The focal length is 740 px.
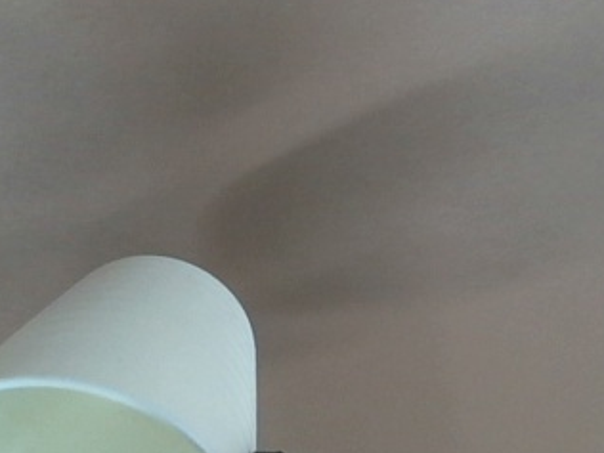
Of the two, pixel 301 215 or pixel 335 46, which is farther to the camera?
pixel 301 215

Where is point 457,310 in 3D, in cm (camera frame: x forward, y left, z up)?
(26.2, -5.5, -3.0)

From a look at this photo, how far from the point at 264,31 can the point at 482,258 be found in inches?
4.15

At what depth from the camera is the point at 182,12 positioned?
22.2 cm

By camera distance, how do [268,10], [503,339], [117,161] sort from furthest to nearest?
[503,339] > [117,161] > [268,10]

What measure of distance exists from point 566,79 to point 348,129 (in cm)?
6.9

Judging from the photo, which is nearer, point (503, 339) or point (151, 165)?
point (151, 165)

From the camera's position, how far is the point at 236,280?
10.20 inches

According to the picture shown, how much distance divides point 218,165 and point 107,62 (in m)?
0.05

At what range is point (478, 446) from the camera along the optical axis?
0.939ft

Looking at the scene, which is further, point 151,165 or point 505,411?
point 505,411

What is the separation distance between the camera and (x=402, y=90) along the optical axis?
9.08 inches

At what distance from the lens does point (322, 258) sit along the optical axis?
10.03 inches

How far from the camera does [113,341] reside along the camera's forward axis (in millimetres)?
148

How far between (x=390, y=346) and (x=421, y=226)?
4.8 cm

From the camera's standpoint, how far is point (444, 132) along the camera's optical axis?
9.28 inches

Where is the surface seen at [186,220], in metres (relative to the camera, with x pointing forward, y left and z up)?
(0.250, 0.039, 0.002)

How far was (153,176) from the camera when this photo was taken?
0.24 metres

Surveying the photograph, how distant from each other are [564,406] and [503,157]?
0.10 m

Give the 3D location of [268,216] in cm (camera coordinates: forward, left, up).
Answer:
(24.9, 1.1, 0.3)

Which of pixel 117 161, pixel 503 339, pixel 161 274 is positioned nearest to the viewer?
pixel 161 274

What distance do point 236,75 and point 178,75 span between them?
0.02m

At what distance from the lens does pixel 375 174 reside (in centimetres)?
24.2
